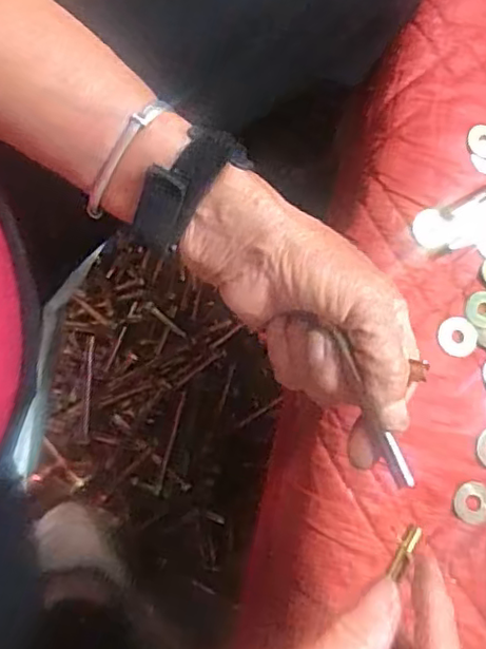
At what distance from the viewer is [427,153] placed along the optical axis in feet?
1.251

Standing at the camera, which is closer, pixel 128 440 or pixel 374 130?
pixel 374 130

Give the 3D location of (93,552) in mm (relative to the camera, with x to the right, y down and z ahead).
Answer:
(-150, 217, 728)

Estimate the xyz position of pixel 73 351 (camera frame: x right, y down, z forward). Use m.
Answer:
(-0.190, 0.021, 0.754)

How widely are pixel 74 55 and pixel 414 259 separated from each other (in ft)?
0.748

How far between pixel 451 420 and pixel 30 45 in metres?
0.305

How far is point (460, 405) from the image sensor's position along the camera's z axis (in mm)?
383

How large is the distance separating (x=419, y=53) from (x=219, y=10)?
0.135m

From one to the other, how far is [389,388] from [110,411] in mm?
481

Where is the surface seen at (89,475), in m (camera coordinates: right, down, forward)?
(-0.167, 0.152, 0.766)

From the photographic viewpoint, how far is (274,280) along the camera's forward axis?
29.8 centimetres

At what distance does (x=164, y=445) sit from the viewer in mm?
719

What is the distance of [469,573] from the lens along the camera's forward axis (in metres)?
0.380

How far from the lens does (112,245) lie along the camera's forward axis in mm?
762

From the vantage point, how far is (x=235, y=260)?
0.996ft

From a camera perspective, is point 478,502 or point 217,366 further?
point 217,366

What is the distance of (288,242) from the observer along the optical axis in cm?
29.2

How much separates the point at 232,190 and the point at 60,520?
544 millimetres

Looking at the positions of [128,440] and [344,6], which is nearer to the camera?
[344,6]

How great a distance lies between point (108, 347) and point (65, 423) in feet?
0.290

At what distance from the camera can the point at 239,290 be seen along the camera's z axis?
311mm
